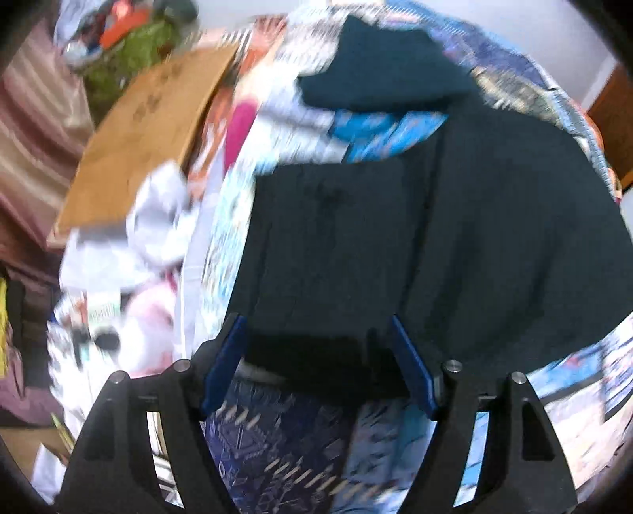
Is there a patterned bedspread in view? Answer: yes
